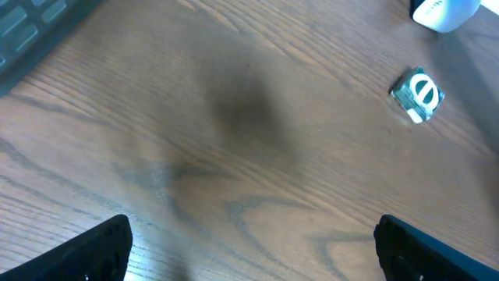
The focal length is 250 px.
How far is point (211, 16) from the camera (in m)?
0.33
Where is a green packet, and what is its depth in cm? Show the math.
Pixel: (416, 93)
Opposite edges: (401, 76), (433, 113)
Apparent size = √((433 - 401)² + (113 - 76)²) = 49 px
True size ≈ 7.2 cm
Depth = focal length × true size / apparent size = 250 × 7.2 / 49 = 36.7 cm
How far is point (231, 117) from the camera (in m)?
0.30
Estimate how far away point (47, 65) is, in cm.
25.6
